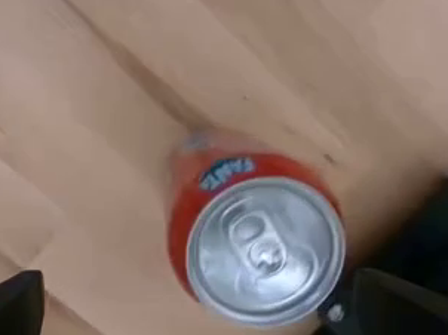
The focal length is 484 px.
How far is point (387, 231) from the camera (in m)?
0.284
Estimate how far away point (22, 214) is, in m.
0.282
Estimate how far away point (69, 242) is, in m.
0.286
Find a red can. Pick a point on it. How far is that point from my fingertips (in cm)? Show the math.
Where the fingertips would meet: at (205, 286), depth ≈ 10.9 cm
Red can: at (260, 237), depth ≈ 15.6 cm
Forward = object depth - fingertip depth = 15.6 - 10.9 = 4.7 cm
Right of the fingertips ≈ 2.2 cm
Down from the fingertips ≈ -0.8 cm
Distance = √(forward² + right² + down²) = √(4.7² + 2.2² + (-0.8)²) = 5.3 cm
